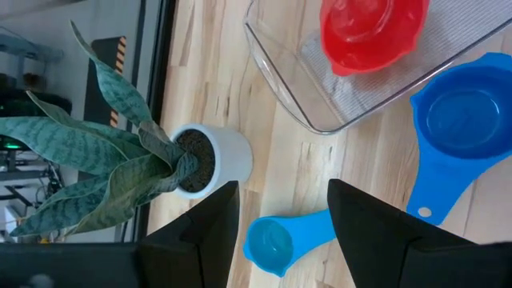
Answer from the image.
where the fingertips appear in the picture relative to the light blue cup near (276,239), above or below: above
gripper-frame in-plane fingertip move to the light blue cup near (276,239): 1.2 cm to the right / 16.7 cm down
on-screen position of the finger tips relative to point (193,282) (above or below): above
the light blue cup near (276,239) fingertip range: 24.0 cm
